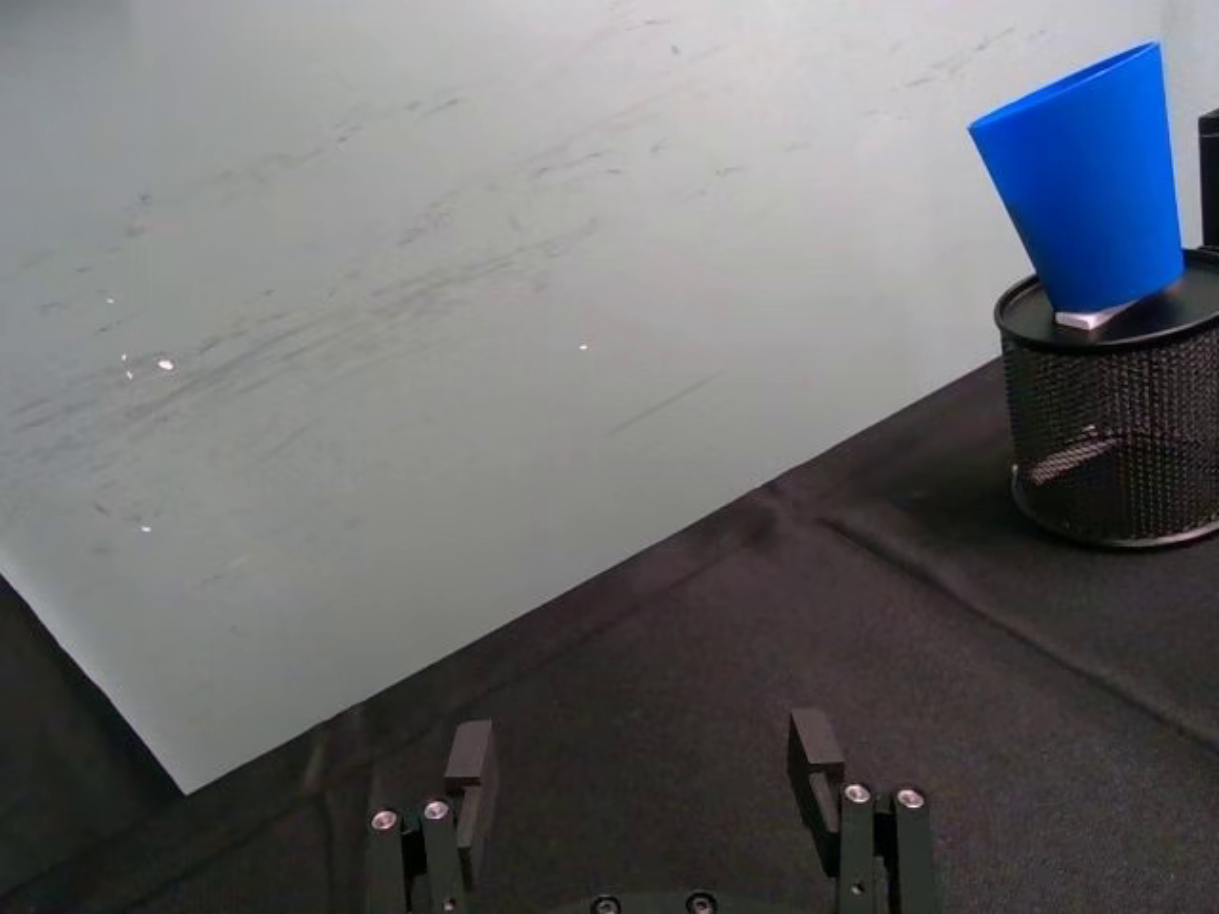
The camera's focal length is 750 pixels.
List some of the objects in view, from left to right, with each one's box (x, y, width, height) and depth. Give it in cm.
- blue plastic cup: [968, 42, 217, 272], 25.9 cm
- black mesh basket: [996, 251, 223, 295], 28.7 cm

